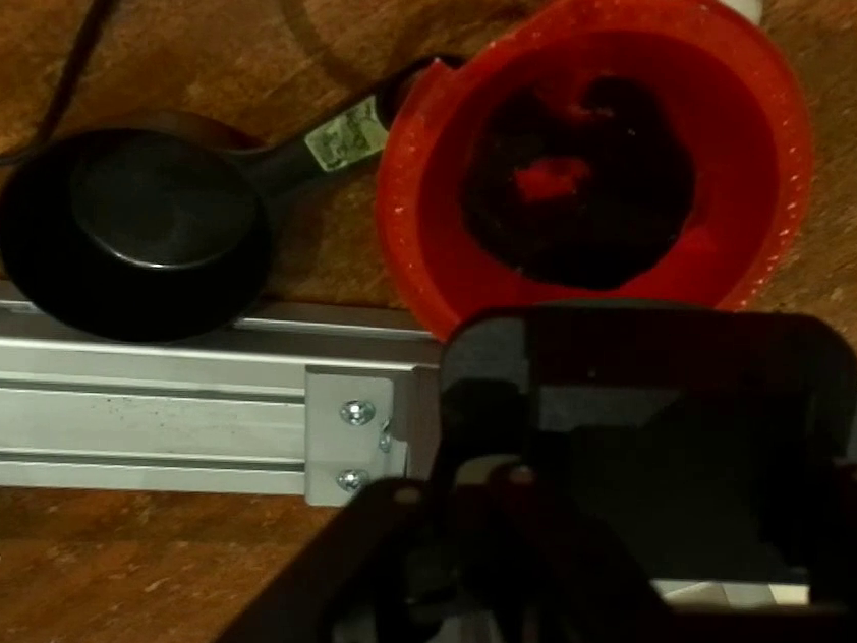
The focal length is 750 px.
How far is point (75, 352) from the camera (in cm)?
27.4
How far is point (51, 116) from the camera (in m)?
0.258
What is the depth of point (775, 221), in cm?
26.5
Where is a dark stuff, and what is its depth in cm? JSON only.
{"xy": [623, 211], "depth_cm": 30.2}
